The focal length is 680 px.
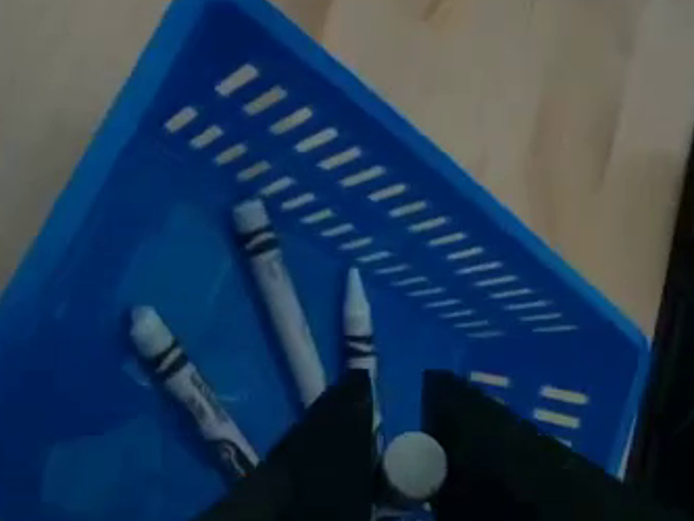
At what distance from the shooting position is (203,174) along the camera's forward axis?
16.6cm

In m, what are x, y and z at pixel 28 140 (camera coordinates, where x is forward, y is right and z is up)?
(0.147, -0.070, 0.026)

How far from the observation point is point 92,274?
15.2 cm

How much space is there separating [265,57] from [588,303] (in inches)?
4.03

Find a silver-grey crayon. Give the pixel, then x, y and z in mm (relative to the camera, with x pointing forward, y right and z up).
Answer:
(405, 463), at (86, 7, -26)

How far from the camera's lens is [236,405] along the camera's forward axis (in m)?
0.172

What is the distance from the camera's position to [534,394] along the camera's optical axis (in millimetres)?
198

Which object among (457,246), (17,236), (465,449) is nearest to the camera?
(465,449)

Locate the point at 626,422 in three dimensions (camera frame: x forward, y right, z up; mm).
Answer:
(180, 75, -43)

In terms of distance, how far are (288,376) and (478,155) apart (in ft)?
0.336

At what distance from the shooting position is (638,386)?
182 millimetres

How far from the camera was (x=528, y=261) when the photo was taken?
16.3cm

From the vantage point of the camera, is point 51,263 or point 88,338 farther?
point 88,338

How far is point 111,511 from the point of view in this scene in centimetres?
15.3

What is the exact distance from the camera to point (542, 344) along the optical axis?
0.197 m

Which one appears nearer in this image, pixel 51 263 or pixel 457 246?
pixel 51 263

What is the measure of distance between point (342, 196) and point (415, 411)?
80 mm
